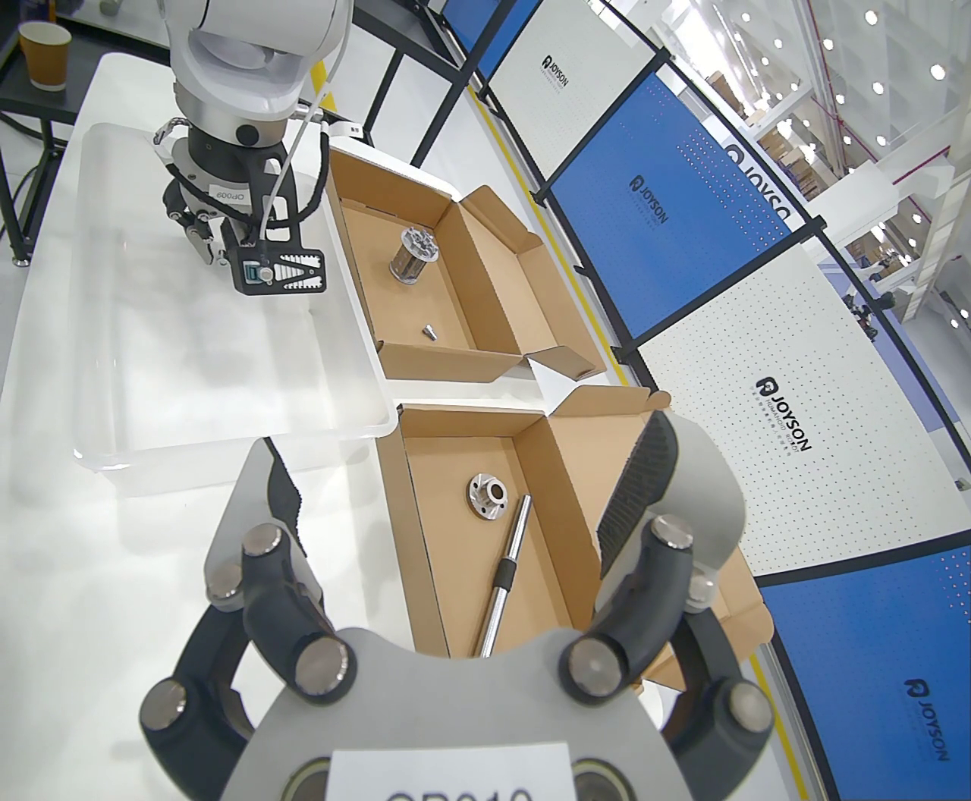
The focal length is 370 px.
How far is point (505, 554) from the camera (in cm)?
39.3
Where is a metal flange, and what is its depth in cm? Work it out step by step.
Position in the image: (489, 496)
Opposite edges: (487, 474), (487, 519)
Size in pixels = 519 - 474 = 45 px
Real size ~ 5.0 cm
Distance = focal length * real size / size in pixels = 370 * 5.0 / 45 = 41.1 cm
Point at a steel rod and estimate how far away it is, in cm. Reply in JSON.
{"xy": [508, 570], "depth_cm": 37.4}
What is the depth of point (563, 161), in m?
2.422
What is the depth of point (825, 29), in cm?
257.5
